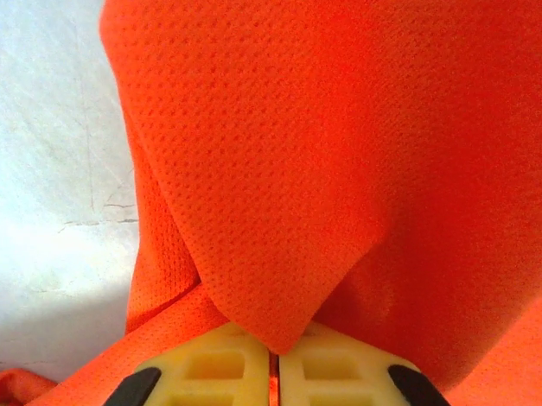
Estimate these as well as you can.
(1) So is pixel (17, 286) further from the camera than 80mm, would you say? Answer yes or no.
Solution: yes
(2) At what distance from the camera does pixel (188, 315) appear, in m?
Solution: about 0.087m
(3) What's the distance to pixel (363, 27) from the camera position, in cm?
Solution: about 6.1cm
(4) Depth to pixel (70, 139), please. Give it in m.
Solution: about 0.084m
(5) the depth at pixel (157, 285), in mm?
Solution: about 89mm
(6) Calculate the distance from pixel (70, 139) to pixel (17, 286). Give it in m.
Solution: about 0.062m
